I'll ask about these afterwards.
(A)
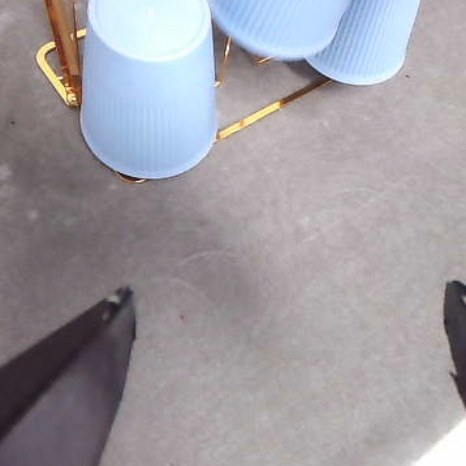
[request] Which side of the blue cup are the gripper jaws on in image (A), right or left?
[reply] Right.
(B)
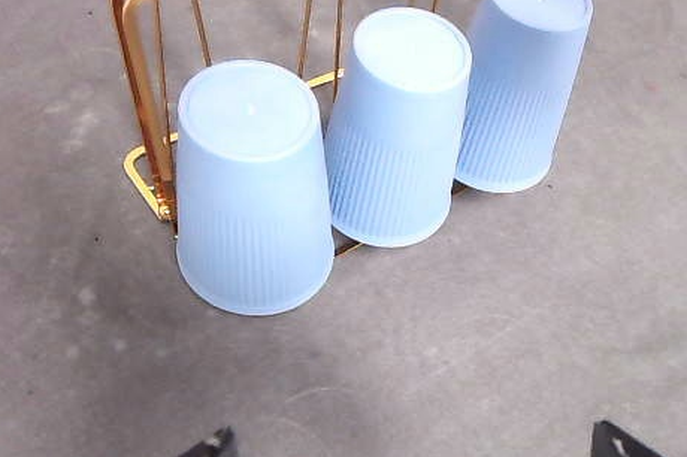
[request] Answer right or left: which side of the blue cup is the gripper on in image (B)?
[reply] Left.
